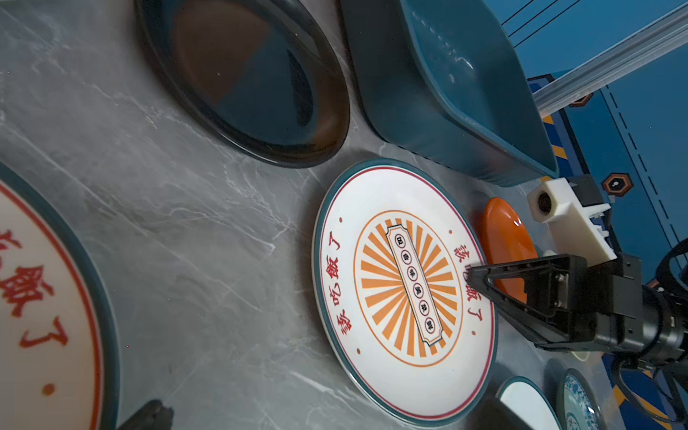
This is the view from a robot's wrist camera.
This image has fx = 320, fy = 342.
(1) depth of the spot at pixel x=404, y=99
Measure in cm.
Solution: 27.0
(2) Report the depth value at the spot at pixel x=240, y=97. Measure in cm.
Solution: 20.6
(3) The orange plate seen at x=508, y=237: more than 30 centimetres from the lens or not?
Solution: yes
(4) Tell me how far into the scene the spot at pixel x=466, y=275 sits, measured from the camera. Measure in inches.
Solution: 11.5
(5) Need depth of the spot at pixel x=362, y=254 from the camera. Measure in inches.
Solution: 9.1
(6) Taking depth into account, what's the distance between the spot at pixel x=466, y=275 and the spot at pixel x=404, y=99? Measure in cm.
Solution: 15.3
